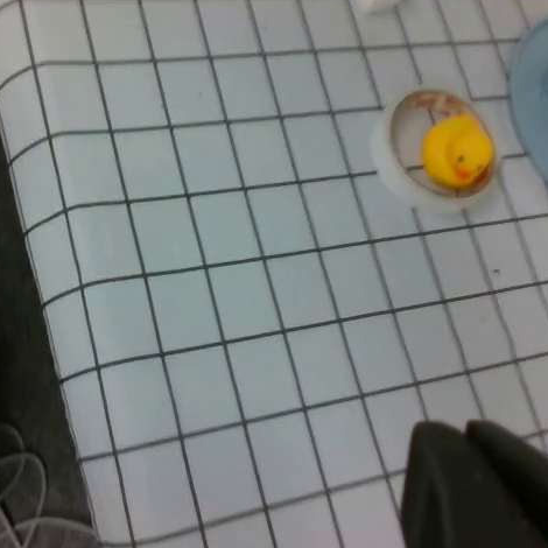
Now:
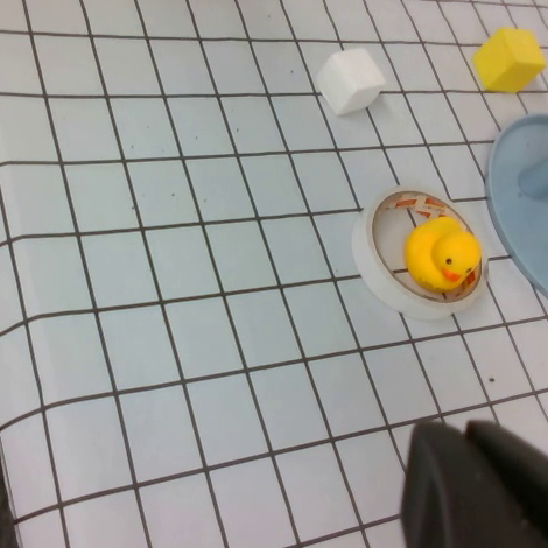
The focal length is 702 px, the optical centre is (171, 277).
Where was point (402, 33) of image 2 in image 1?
out of view
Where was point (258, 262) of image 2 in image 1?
[277, 159]
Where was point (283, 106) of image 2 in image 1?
[312, 4]
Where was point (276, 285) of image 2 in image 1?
[295, 180]
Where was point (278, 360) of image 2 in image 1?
[293, 250]
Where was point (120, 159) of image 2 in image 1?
[151, 59]
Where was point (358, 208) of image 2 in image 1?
[379, 106]
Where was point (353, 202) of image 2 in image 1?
[375, 100]
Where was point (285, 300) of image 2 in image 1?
[302, 195]
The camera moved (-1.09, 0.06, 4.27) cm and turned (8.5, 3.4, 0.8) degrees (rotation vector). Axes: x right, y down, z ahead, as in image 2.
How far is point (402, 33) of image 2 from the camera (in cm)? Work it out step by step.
Match in image 1: out of view, so can't triangulate
Depth: about 54.6 cm
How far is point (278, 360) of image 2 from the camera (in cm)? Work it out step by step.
Match in image 1: (293, 250)
Lens distortion: small
Without the rotation = (293, 250) rotated by (-8.5, -3.4, -0.8) degrees = (251, 353)
Disparity in x = 251 - 278 = -27 px
Pixels from centre = 251 - 171 = 80 px
Depth = (focal length * move right - pixels from centre * move ahead) / disparity = (702 * (-1.09) - 80 * 4.27) / (-27) = (-765.18 - 341.6) / (-27) = -1106.78 / (-27) = 41.0 cm
